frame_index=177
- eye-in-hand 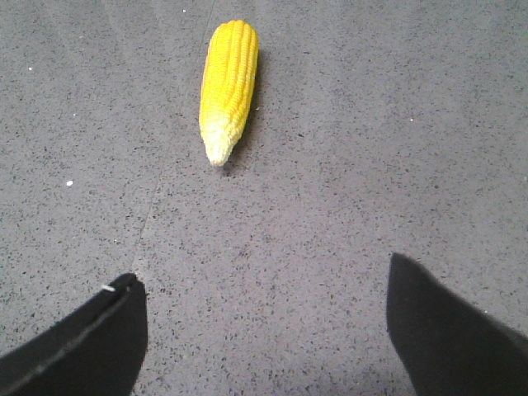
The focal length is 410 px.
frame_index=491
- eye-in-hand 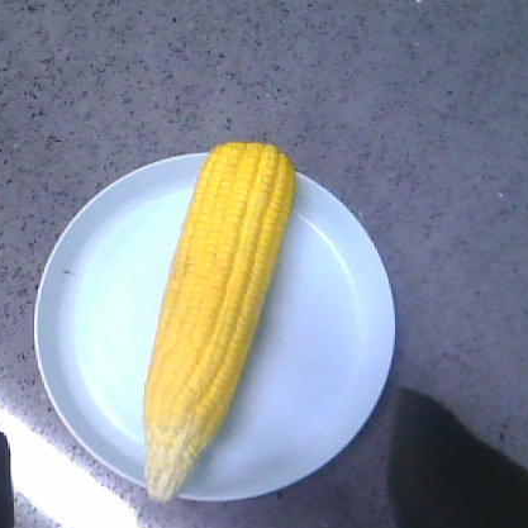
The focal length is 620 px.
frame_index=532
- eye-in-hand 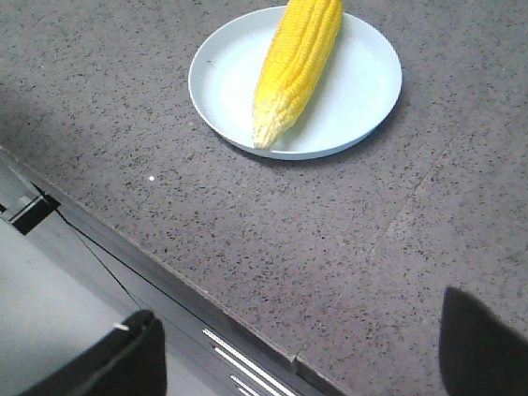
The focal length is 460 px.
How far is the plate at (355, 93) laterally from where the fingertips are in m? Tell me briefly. It comes to 0.047 m right.
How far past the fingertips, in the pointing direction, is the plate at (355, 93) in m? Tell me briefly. Around 0.324 m to go.
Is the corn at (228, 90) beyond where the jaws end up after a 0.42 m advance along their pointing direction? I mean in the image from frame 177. No.
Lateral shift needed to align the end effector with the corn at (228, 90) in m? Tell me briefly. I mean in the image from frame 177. That's 0.034 m left.
